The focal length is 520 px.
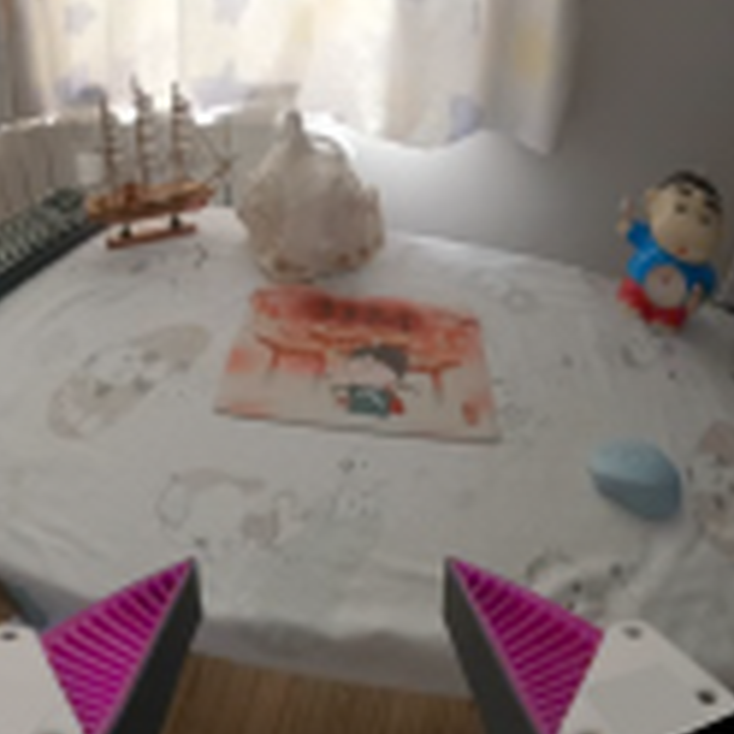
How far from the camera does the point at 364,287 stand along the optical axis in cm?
62.7

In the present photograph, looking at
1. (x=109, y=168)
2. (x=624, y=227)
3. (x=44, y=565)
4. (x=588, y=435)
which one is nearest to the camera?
(x=44, y=565)

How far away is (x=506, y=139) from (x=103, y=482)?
2.692 feet

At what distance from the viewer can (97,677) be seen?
79mm

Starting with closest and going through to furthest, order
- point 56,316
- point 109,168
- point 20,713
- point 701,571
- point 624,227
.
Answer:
1. point 20,713
2. point 701,571
3. point 56,316
4. point 109,168
5. point 624,227

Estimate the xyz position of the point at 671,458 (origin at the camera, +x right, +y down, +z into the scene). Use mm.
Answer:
(320, 94, 467)

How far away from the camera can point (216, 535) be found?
0.36 metres

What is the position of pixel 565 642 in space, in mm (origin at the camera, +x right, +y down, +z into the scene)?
(46, 62, 99)

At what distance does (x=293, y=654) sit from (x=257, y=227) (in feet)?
1.62

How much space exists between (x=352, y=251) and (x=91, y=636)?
59.5cm

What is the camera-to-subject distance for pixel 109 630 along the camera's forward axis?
3.85 inches

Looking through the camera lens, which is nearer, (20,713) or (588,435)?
(20,713)

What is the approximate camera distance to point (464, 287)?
2.155 feet

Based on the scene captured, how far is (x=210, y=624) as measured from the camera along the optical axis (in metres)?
0.31

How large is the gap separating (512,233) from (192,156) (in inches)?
23.62

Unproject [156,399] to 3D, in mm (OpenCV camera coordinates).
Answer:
(-192, 30, 448)

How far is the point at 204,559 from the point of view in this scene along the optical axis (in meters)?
0.34

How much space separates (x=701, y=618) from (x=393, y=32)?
824mm

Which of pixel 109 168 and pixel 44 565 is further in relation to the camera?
pixel 109 168

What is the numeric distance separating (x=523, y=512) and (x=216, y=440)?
0.27m

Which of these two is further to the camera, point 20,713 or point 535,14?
point 535,14

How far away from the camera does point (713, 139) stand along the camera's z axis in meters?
0.72

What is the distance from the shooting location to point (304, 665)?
326 millimetres
